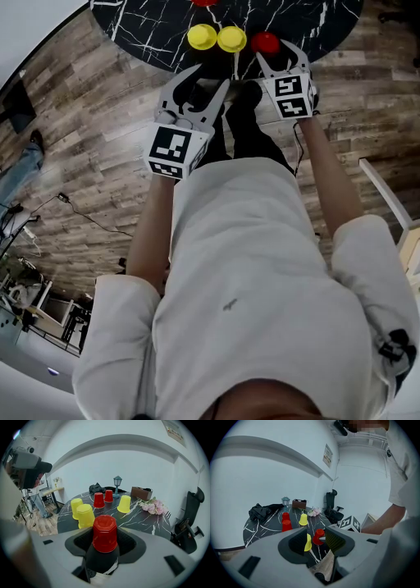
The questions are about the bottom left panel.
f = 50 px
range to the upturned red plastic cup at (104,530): 9.2 centimetres
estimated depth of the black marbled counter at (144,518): 20.6 centimetres
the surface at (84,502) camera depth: 35.0 centimetres
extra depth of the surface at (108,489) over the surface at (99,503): 8.2 centimetres
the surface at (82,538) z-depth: 6.8 centimetres
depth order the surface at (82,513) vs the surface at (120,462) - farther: the surface at (120,462)
